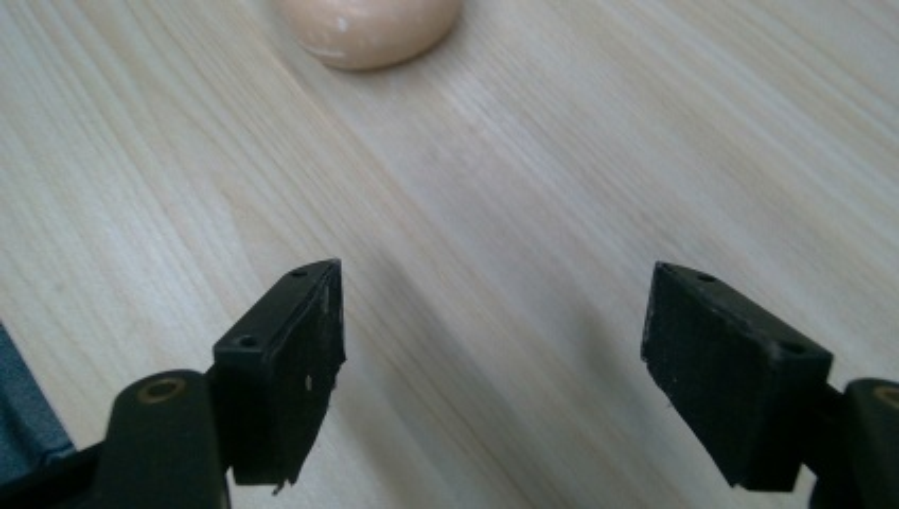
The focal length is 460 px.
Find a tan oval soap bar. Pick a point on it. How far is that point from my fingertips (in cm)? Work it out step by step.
Where the fingertips would meet: at (485, 281), depth ~ 11.2 cm
Tan oval soap bar: at (361, 34), depth ~ 12.9 cm
Ahead = object depth - fingertip depth = 12.9 - 11.2 = 1.7 cm
Right of the fingertips ~ -3.3 cm
Down from the fingertips ~ -6.8 cm
Total distance = sqrt(ahead**2 + right**2 + down**2) = sqrt(1.7**2 + (-3.3)**2 + (-6.8)**2) = 7.7 cm
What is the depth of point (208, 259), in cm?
13.0
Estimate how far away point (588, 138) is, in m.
0.135
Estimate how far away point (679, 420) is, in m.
0.117
